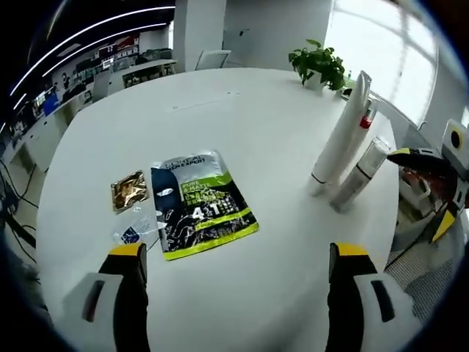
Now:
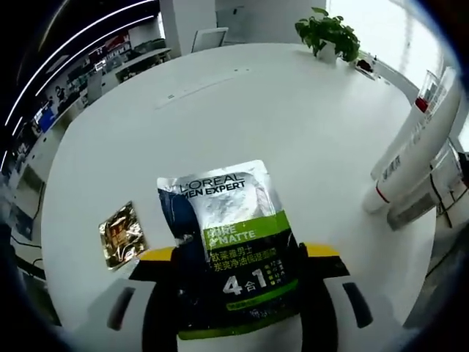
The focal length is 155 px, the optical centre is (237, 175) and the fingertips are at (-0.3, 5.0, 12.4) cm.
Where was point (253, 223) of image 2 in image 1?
[210, 179]
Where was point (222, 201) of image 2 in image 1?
[191, 169]
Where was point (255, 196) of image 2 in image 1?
[211, 165]
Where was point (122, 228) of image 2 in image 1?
[131, 185]
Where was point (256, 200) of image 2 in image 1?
[211, 168]
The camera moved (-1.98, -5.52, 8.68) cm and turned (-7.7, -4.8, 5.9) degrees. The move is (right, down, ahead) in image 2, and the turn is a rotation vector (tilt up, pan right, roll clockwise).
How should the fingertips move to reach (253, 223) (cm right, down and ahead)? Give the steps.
Same point in image 1: (210, 179)
Lens distortion: small
Corrected for the turn = (210, 179) rotated by (7.7, 4.8, -5.9) degrees = (223, 160)
Disparity in y = 160 - 223 = -63 px
Pixels from centre = 160 - 175 = -15 px
Depth = (focal length · move down - pixels from centre · move ahead) / disparity = (155 · (-5.52) - (-15) · 8.68) / (-63) = (-855.6 - (-130.2)) / (-63) = -725.4 / (-63) = 11.5 cm
Right of the camera = (x - centre x) · depth / focal length = (253 - 237) · 11.5 / 155 = 1.2 cm
Down from the camera = (y - centre y) · depth / focal length = (223 - 175) · 11.5 / 155 = 3.6 cm
From the fingertips = (right, down, depth) - fingertips = (1.2, 3.6, 11.5) - (-0.3, 5.0, 12.4) = (1.5, -1.4, -0.9) cm
Between the fingers? maybe
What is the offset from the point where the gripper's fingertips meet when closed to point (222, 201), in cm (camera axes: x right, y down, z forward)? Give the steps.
Same point in image 1: (191, 169)
Lens distortion: small
Corrected for the turn = (191, 169) rotated by (7.7, 4.8, -5.9) degrees = (203, 152)
Disparity in y = 152 - 201 = -49 px
Pixels from centre = 152 - 175 = -23 px
Depth = (focal length · move down - pixels from centre · move ahead) / disparity = (155 · (-5.52) - (-23) · 8.68) / (-49) = (-855.6 - (-199.64)) / (-49) = -655.96 / (-49) = 13.4 cm
Right of the camera = (x - centre x) · depth / focal length = (222 - 237) · 13.4 / 155 = -1.3 cm
Down from the camera = (y - centre y) · depth / focal length = (201 - 175) · 13.4 / 155 = 2.2 cm
From the fingertips = (right, down, depth) - fingertips = (-1.3, 2.2, 13.4) - (-0.3, 5.0, 12.4) = (-1.0, -2.8, 1.0) cm
Between the fingers? no
